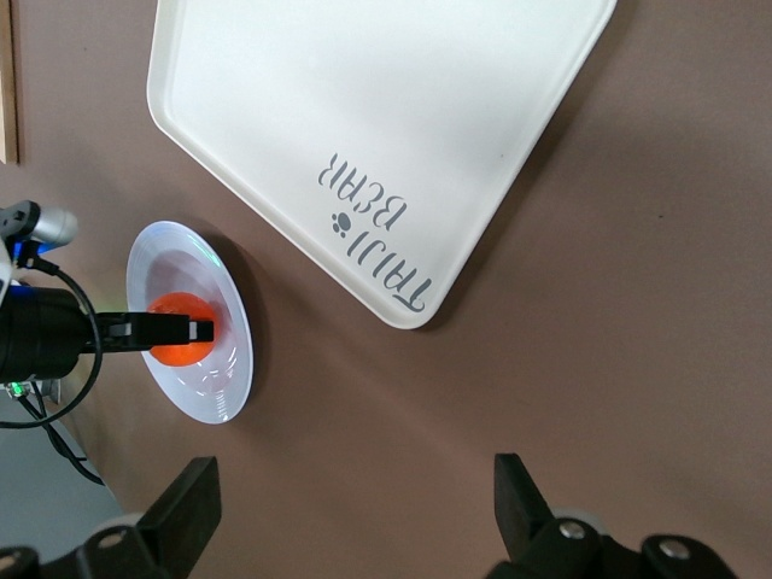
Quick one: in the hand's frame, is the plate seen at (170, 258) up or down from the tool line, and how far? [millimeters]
56 mm up
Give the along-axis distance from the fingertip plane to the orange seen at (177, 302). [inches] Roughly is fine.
12 in
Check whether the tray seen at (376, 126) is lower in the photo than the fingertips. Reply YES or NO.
NO
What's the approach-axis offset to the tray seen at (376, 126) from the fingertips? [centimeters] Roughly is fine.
19 cm
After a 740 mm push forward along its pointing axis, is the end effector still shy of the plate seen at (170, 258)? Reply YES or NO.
NO
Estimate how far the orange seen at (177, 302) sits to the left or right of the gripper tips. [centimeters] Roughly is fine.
20 cm left
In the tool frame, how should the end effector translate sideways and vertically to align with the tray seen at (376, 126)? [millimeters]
4 mm right, 158 mm up
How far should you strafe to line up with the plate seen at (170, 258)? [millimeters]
214 mm left
